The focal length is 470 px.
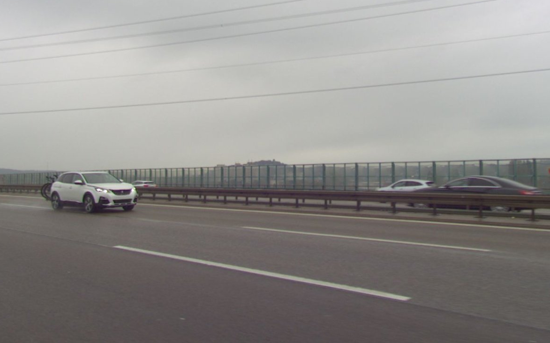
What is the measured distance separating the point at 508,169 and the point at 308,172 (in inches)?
659

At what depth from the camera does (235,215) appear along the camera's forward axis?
1539 cm

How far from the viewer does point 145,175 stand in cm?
5969

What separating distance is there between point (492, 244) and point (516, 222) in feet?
13.2

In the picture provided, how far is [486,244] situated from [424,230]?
2.28 m

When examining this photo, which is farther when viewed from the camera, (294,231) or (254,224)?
(254,224)

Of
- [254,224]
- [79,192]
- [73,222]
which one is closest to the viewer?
[254,224]

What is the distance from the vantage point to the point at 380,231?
33.9ft

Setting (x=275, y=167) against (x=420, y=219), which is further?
(x=275, y=167)

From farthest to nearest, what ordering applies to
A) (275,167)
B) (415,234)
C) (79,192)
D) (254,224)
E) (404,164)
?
(275,167) > (404,164) > (79,192) > (254,224) > (415,234)

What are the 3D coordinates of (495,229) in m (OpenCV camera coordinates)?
(5.05, 1.28, 10.76)

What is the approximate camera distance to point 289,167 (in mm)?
43877

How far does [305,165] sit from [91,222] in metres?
30.1

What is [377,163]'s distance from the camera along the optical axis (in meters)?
37.6

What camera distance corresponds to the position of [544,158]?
30.0 m

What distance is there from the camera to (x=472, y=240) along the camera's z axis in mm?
8941

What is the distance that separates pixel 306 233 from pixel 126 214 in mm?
8758

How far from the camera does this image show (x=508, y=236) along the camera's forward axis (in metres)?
9.51

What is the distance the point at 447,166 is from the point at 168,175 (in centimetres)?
3407

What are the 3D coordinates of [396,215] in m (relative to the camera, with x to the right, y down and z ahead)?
(3.62, 1.28, 13.90)

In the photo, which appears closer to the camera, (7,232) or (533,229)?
(533,229)

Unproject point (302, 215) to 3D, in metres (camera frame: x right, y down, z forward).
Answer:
(0.87, 1.36, 15.02)

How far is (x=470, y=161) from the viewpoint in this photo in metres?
32.9
